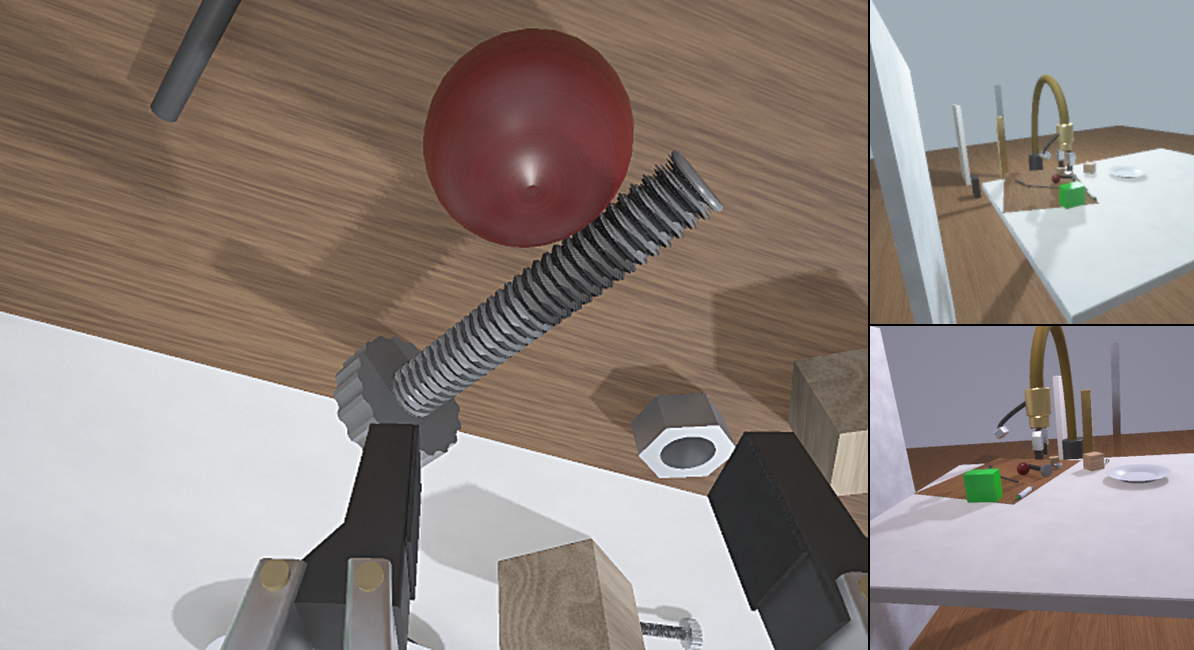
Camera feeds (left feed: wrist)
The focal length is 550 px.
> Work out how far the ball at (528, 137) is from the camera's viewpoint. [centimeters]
8.7
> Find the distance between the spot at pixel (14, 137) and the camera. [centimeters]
13.4
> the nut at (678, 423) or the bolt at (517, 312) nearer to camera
bolt
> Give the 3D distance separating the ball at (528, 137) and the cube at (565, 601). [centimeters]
20.0
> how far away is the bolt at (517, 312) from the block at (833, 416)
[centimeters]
9.3
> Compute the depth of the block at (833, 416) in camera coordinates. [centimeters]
14.6
